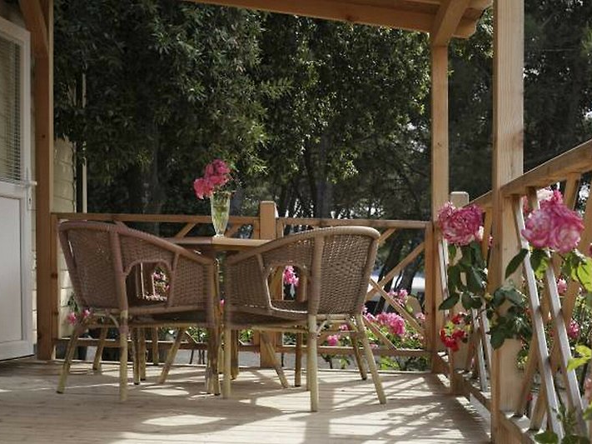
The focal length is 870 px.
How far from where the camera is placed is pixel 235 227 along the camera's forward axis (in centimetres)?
564

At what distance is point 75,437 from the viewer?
10.5ft

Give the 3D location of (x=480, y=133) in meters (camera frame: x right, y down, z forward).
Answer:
(2.89, -1.39, 13.62)

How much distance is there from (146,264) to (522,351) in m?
2.34

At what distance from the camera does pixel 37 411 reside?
370cm

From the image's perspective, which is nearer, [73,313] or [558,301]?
[558,301]

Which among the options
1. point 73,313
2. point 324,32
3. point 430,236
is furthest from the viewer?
point 324,32

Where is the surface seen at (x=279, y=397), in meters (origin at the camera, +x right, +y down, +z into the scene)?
(-0.08, 0.86, 4.22)

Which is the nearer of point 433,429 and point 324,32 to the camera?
point 433,429

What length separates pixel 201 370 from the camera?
5209 mm

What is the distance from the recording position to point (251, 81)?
8363mm

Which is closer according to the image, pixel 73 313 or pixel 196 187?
pixel 196 187

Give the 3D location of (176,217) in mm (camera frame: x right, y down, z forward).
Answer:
(-768, -27, 5578)

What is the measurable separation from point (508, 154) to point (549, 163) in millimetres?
651

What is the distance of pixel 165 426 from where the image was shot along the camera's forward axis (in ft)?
11.3

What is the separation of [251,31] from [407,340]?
325cm

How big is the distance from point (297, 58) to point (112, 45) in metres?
2.82

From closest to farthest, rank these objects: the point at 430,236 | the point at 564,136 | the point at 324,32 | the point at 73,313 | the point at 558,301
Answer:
the point at 558,301 → the point at 430,236 → the point at 73,313 → the point at 324,32 → the point at 564,136

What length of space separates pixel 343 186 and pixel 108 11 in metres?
10.3

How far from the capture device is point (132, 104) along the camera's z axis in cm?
701

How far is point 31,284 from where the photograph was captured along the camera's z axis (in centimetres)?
542

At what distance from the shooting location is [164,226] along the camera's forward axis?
437 inches

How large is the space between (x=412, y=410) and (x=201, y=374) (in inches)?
60.1
